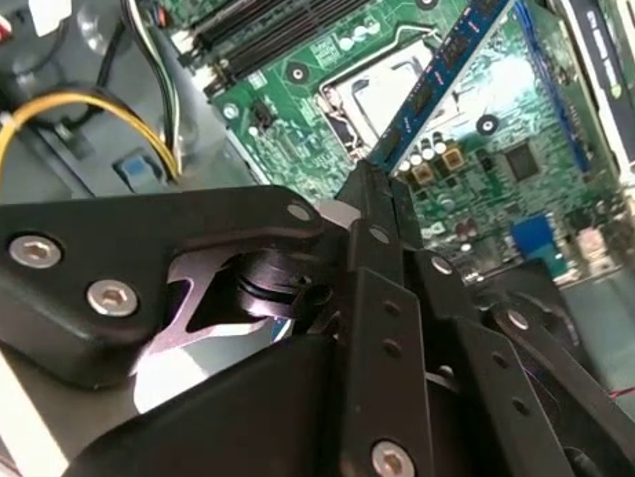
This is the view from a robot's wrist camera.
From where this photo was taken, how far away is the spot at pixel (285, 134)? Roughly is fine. 31 cm
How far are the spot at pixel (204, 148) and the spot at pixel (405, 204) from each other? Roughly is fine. 20 cm
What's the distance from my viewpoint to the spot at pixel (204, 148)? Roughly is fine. 33 cm
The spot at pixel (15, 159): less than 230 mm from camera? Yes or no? No
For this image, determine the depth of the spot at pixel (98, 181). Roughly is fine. 35 cm
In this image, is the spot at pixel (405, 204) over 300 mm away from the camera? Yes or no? No
